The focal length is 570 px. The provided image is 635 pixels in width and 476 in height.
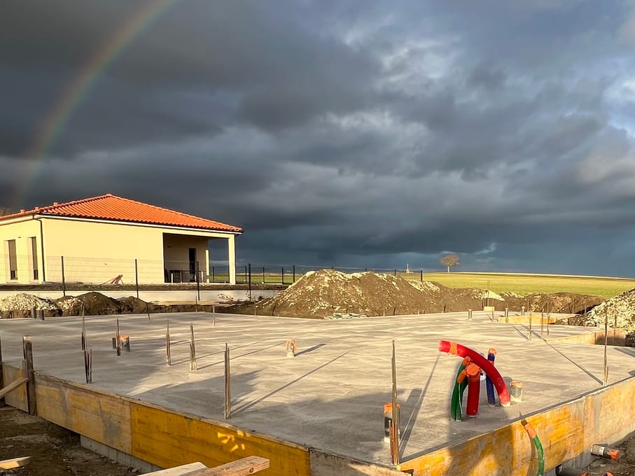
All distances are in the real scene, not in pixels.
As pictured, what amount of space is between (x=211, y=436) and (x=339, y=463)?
2.07 metres

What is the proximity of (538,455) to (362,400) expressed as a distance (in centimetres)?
268

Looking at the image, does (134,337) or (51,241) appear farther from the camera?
(51,241)

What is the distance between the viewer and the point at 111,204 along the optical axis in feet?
144

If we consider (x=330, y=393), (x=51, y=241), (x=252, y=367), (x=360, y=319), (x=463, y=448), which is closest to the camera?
(x=463, y=448)

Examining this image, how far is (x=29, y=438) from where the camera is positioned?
10401mm

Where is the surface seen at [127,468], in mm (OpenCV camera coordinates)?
(-2610, 3379, 8662)

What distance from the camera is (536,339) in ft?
51.8

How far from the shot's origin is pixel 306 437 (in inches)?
245

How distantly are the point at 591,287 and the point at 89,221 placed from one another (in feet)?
176

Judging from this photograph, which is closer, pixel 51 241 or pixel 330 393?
pixel 330 393

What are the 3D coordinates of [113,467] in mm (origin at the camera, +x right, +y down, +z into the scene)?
(-2846, 3415, 8848)

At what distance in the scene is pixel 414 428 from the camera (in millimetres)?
6474

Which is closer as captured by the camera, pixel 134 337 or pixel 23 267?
pixel 134 337

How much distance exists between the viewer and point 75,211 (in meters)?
40.8

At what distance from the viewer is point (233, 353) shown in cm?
1326

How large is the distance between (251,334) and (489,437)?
506 inches

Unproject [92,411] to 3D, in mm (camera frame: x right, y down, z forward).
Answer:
(-3255, 2731, 9409)

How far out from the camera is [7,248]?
141 ft

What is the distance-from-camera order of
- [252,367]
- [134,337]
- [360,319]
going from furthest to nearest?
[360,319]
[134,337]
[252,367]

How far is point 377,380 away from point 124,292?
2939cm

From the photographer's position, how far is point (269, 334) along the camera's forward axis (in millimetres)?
18295

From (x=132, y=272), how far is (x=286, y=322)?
17873 mm
